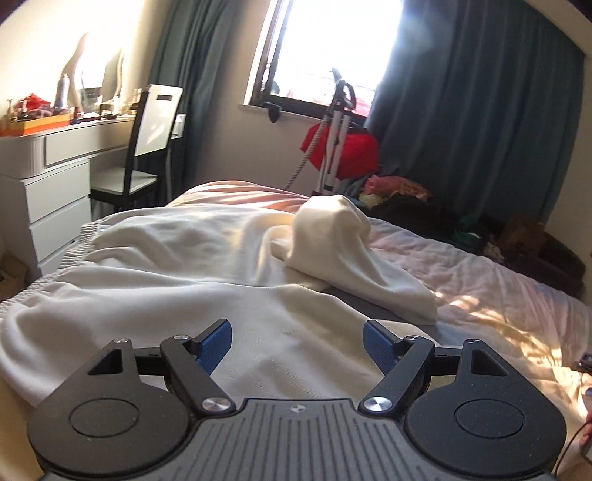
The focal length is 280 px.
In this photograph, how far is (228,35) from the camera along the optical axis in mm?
1373

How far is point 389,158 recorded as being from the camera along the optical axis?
4.977 feet

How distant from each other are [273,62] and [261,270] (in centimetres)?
179.4

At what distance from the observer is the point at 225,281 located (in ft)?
1.159

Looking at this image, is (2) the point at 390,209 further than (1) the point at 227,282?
Yes

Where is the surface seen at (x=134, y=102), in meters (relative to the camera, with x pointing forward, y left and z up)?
(1.278, 1.016, 0.964)

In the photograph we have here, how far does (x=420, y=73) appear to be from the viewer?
1251mm

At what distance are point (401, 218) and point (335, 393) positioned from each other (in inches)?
42.33

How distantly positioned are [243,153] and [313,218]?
150.6cm

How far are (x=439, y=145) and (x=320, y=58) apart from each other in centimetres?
97.3

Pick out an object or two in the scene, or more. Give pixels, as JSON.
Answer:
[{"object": "white dresser", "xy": [56, 174]}]

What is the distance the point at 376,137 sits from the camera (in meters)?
1.479

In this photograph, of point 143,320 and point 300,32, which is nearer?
point 143,320

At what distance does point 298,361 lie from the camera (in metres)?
0.271

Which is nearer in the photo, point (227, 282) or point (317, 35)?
point (227, 282)

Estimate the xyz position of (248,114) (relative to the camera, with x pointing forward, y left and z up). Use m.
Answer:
(1.625, 0.331, 0.951)

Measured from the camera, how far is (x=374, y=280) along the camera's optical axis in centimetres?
41.2

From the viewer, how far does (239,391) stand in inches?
8.66
